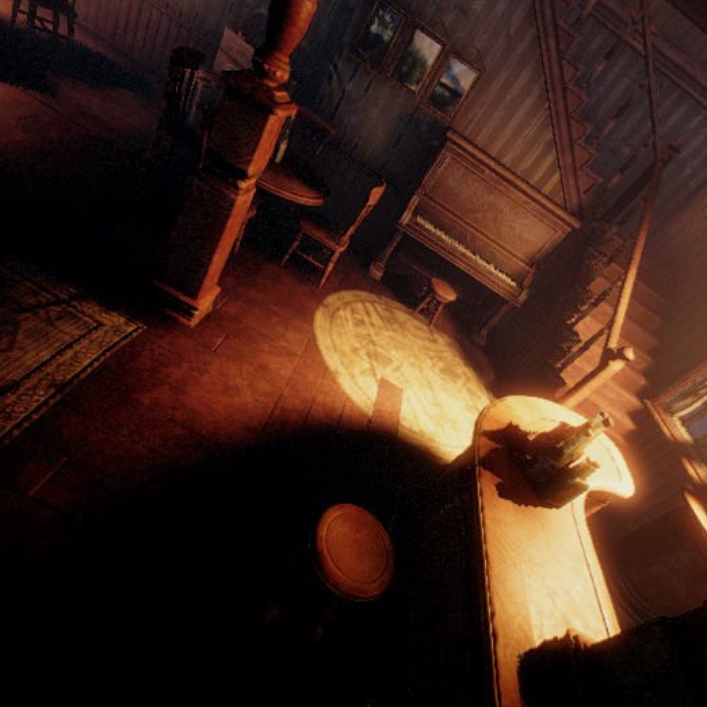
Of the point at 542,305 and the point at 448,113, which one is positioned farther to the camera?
the point at 542,305

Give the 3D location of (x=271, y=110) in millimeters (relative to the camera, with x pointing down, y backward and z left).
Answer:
(-1328, -2402, 447)

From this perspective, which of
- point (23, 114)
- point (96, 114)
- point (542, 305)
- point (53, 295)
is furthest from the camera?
point (542, 305)

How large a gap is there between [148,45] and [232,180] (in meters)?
6.11

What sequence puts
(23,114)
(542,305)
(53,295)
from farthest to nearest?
(542,305), (23,114), (53,295)

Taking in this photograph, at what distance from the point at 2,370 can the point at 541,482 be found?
2.88m

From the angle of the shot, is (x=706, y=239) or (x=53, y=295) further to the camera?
(x=706, y=239)

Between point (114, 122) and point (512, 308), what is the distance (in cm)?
578

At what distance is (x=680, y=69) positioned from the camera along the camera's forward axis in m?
5.89

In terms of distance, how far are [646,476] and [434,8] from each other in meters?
5.75

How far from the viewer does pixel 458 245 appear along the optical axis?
18.0ft

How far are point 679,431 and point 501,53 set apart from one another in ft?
15.4

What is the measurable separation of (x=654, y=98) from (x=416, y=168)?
2.80 metres

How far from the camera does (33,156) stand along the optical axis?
3783mm

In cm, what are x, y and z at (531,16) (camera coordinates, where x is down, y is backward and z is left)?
(-377, -494, -200)

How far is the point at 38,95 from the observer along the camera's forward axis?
456 centimetres

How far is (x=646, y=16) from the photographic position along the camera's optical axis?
473cm

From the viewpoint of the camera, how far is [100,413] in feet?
7.89

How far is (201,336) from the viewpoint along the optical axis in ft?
10.7

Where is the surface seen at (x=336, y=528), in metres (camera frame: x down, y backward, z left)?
(0.74, -1.81, 0.07)

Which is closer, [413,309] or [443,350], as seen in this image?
[443,350]

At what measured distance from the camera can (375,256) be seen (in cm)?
602

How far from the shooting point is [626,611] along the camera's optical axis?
11.0 ft
